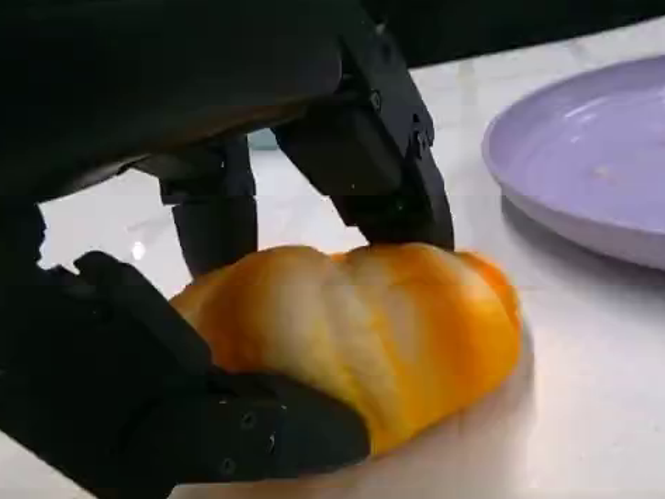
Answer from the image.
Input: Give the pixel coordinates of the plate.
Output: (653, 186)
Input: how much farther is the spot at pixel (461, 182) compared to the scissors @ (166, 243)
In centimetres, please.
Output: I can't find the scissors in this picture.
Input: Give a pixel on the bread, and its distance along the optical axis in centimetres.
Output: (371, 323), 12.4 cm
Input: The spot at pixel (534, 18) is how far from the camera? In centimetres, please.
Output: 71.2 cm
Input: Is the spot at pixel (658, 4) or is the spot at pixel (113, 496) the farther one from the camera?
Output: The spot at pixel (658, 4)
